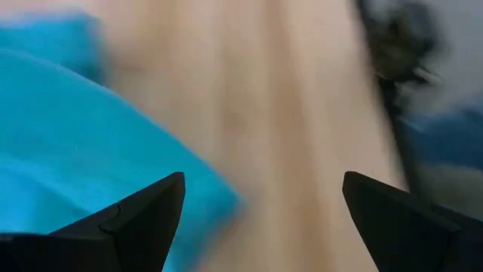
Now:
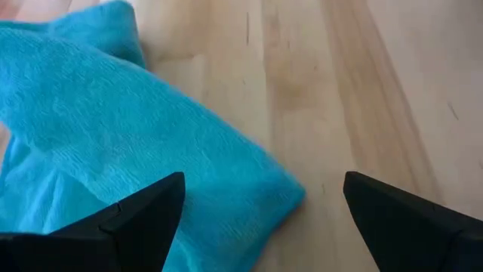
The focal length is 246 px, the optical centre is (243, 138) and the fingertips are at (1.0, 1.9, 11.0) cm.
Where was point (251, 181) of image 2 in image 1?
[206, 193]
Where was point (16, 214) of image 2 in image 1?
out of view
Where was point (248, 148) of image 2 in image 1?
[203, 165]
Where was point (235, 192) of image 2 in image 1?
[195, 204]
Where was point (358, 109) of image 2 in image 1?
[282, 141]
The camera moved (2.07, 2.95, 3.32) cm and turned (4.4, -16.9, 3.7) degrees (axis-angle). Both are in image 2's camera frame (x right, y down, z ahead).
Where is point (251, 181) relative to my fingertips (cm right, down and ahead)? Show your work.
In image 1: (206, 193)
Lens distortion: small
Without the rotation = (206, 193) rotated by (-4.4, 16.9, -3.7) degrees = (283, 213)
Parallax in x = 283 − 251 = 32 px
Pixels from centre = 283 − 243 = 40 px
Depth = (focal length × move right − pixels from centre × move ahead) / parallax = (246 × 2.07 − 40 × 3.32) / 32 = (509.22 − 132.8) / 32 = 376.42 / 32 = 11.8 cm
Right of the camera = (x − centre x) × depth / focal length = (251 − 243) × 11.8 / 246 = 0.4 cm
Down from the camera = (y − centre y) × depth / focal length = (181 − 138) × 11.8 / 246 = 2.1 cm
Offset = (right, down, depth) − fingertips = (0.4, 2.1, 11.8) − (1.0, 1.9, 11.0) = (-0.6, 0.2, 0.8) cm
Between the fingers? maybe
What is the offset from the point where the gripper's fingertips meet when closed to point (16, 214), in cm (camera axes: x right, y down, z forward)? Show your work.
In image 1: out of view, so can't triangulate
Estimated depth ≈ 16.8 cm
Right of the camera ≈ -15.7 cm
Down from the camera ≈ 5.3 cm
Offset = (right, down, depth) − fingertips = (-15.7, 5.3, 16.8) − (1.0, 1.9, 11.0) = (-16.7, 3.4, 5.8) cm
Between the fingers? no
